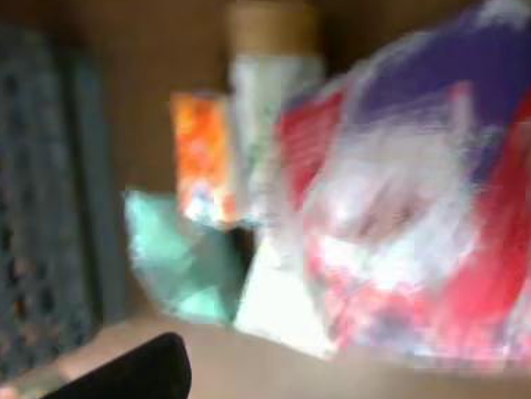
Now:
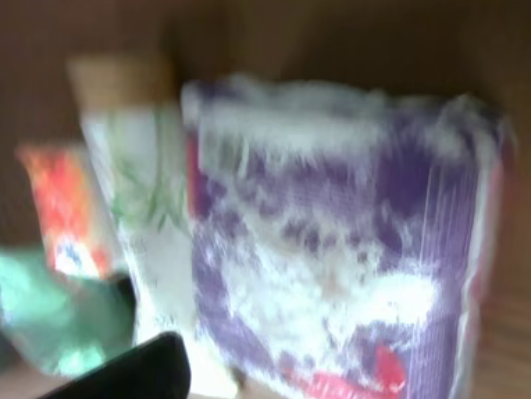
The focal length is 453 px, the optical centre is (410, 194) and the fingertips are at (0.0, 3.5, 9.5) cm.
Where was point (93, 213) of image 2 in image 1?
[229, 162]
